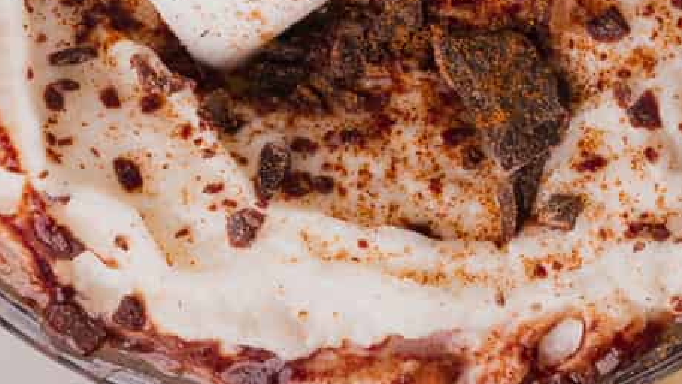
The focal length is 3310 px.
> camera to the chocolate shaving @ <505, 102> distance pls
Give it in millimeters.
231 mm
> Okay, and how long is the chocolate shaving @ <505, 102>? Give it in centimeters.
1.3 cm
